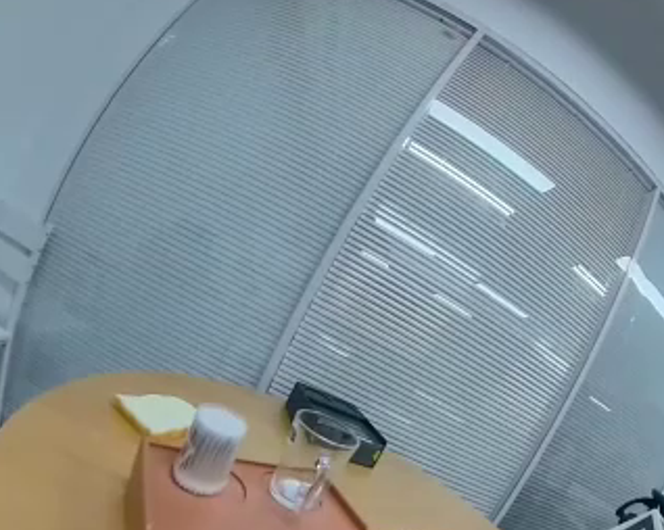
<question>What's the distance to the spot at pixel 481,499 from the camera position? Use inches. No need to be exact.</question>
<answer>About 35 in</answer>
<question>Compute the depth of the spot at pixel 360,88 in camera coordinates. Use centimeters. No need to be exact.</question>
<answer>About 117 cm</answer>
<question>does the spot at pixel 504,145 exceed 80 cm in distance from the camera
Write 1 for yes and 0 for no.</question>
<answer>1</answer>
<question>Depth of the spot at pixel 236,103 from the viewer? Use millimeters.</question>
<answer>About 1167 mm</answer>
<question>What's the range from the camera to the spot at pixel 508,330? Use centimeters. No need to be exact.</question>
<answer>About 101 cm</answer>
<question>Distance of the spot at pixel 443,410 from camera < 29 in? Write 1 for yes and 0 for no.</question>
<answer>0</answer>
